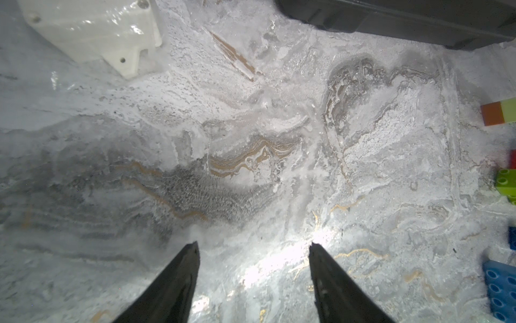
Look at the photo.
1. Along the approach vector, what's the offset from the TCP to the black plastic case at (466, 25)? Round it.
Roughly 7 inches
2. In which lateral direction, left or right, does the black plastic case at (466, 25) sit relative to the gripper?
Right
